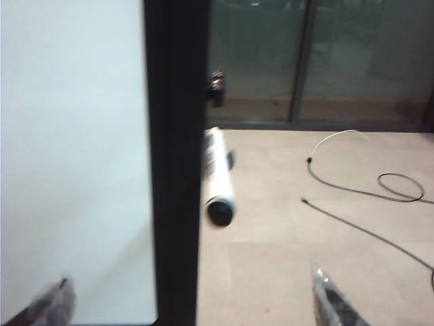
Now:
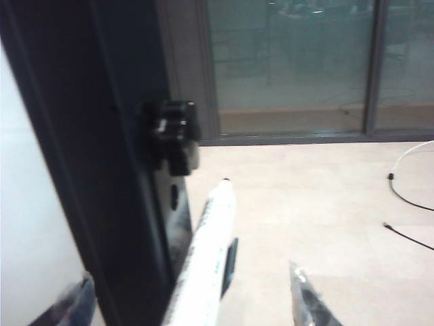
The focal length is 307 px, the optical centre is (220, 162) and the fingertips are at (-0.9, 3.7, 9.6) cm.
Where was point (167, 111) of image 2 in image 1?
[214, 76]
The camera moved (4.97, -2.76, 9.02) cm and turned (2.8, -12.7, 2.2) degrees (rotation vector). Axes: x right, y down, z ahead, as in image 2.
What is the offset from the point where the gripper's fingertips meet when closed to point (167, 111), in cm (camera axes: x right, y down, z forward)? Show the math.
Match in image 1: (214, 76)
Lens distortion: small
With the camera's turn undone = (214, 76) rotated by (-2.8, 12.7, -2.2) degrees = (279, 90)
Disparity in x = 279 - 167 = 112 px
Pixels from centre = 279 - 220 = 59 px
Depth = (focal length * move right - pixels from centre * move ahead) / disparity = (307 * 4.97 - 59 * 9.02) / 112 = (1525.79 - 532.18) / 112 = 993.61 / 112 = 8.9 cm
Right of the camera = (x - centre x) * depth / focal length = (167 - 220) * 8.9 / 307 = -1.5 cm
Down from the camera = (y - centre y) * depth / focal length = (111 - 162) * 8.9 / 307 = -1.5 cm
Offset = (right, down, depth) - fingertips = (-1.5, -1.5, 8.9) - (-0.9, 3.7, 9.6) = (-0.6, -5.2, -0.7) cm
Is that point where the fingertips would close? no
